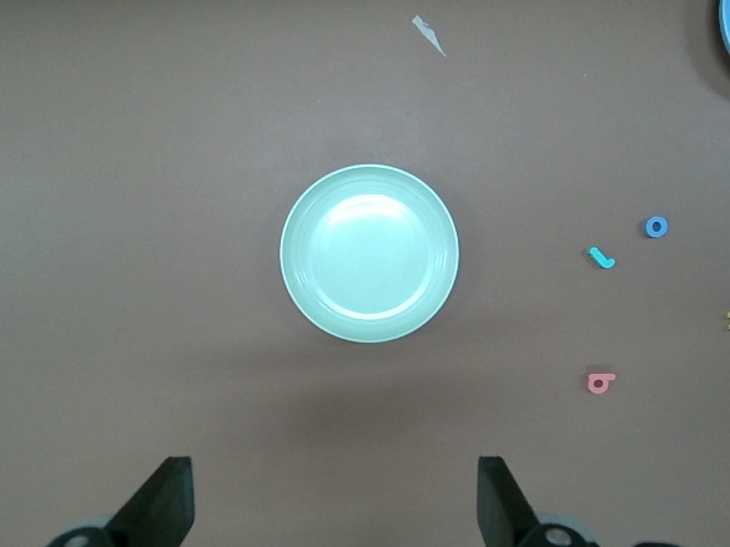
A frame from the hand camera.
Taking 100 cm as the threshold, is pixel (90, 502) beyond it from the camera? Answer in JSON.
Answer:
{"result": false}
Checking: how far is pixel (3, 171) from my camera right now? (Unit: cm) Answer in JSON.
Answer:
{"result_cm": 55.0}
40 cm — is pixel (459, 262) closer than that to the camera? Answer in JSON.
Answer:
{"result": false}
